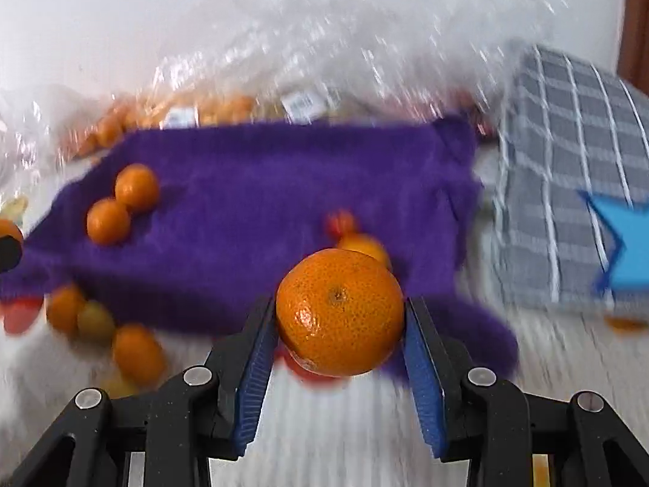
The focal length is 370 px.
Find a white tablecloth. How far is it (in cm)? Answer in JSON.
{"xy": [333, 477], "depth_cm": 14.0}
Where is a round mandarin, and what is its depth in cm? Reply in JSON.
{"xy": [340, 314], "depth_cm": 10.3}
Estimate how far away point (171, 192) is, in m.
0.33
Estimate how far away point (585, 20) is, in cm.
41.2
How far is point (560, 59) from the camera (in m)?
0.35
